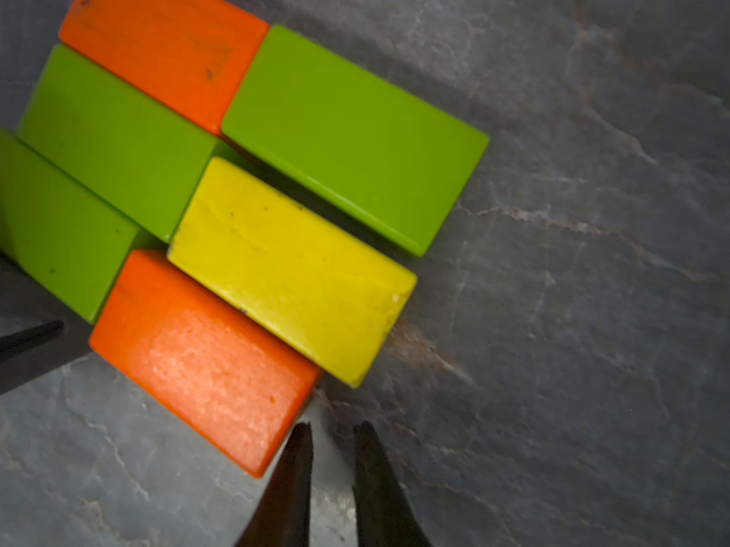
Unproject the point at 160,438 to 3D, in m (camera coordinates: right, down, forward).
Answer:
(-0.075, 0.056, 0.112)

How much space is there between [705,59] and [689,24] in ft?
0.034

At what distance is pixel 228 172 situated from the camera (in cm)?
7.8

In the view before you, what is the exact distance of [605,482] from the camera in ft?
0.339

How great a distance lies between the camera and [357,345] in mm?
77

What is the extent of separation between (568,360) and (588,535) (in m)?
0.047

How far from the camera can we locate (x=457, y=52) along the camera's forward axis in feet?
0.345

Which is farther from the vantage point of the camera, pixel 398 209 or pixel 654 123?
pixel 654 123

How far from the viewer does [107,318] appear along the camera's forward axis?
0.264ft

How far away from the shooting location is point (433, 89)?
10.6cm

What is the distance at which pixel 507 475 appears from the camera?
105mm

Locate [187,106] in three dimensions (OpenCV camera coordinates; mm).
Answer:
(-47, -41, 79)

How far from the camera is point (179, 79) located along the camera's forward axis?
0.259 ft

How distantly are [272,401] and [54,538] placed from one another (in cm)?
12.4

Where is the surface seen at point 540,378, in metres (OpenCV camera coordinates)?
(0.051, 0.029, 0.104)

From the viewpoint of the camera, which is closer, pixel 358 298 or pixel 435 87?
pixel 358 298

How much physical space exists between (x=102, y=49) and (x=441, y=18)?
102mm

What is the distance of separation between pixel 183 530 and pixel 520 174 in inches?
6.30

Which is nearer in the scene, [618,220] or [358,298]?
[358,298]

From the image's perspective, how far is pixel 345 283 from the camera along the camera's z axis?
0.252 ft

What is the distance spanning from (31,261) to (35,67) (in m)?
0.092
